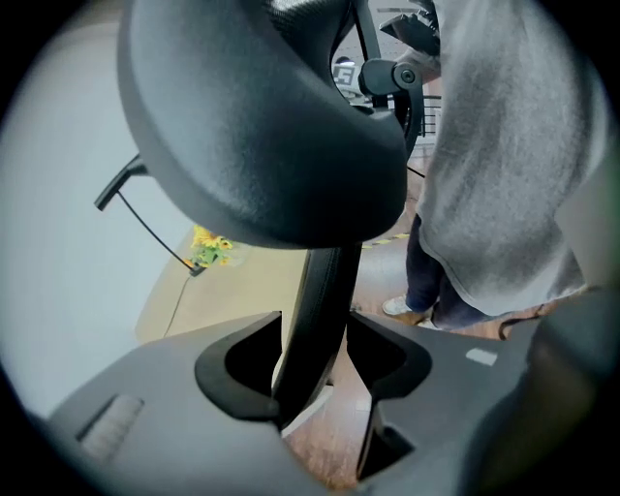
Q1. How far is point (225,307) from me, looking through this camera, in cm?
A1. 35.2 centimetres

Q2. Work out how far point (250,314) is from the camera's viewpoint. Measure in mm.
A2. 317 millimetres

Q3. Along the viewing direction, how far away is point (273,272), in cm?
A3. 38.0 centimetres

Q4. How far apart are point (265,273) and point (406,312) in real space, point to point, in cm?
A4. 97.5 centimetres

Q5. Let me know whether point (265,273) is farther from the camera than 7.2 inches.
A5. yep

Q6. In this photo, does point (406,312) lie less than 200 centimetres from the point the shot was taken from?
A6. yep

